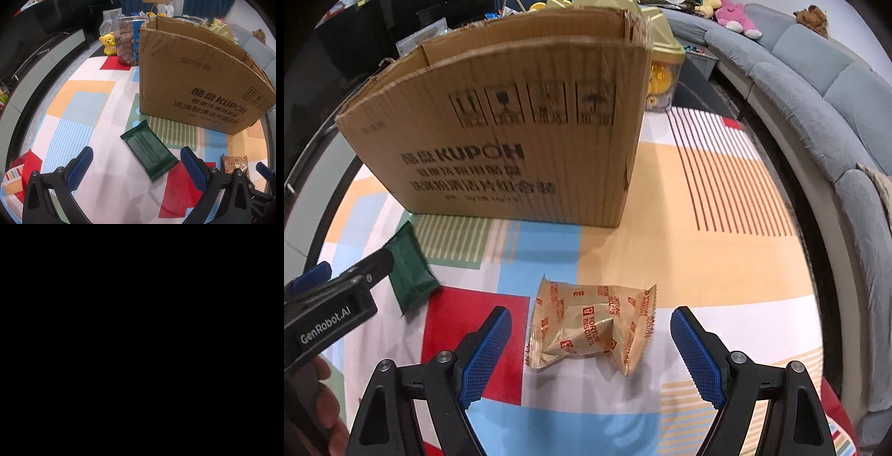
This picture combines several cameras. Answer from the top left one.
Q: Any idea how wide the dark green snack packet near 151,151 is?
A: 4.8 cm
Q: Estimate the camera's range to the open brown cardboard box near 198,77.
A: 9.4 cm
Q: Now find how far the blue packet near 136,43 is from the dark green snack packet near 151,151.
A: 25.0 cm
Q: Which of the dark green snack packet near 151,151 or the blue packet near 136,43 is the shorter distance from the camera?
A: the dark green snack packet
